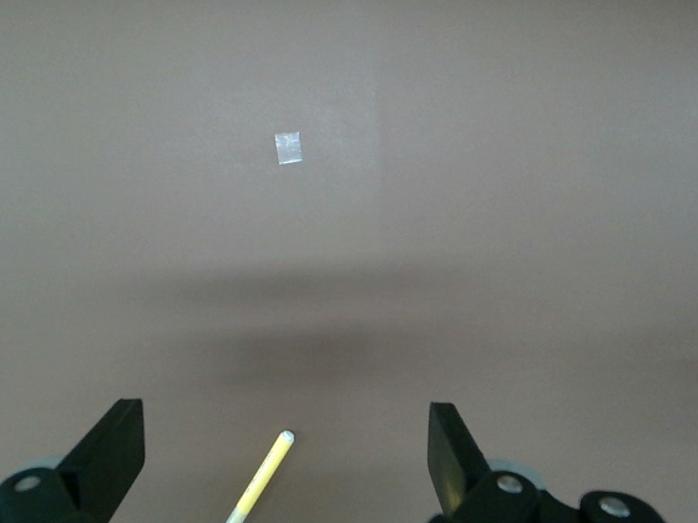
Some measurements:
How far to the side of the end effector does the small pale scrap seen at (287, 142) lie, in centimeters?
Left: 2.1 cm
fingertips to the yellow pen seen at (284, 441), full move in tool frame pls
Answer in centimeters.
Left: 2.5 cm, down: 18.7 cm and forward: 32.1 cm
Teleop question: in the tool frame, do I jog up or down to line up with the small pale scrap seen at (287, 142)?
Up
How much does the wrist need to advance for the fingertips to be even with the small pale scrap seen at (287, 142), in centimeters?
33.0 cm
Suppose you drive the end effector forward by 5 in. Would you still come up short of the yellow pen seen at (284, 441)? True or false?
True
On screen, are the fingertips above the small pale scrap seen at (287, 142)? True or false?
False
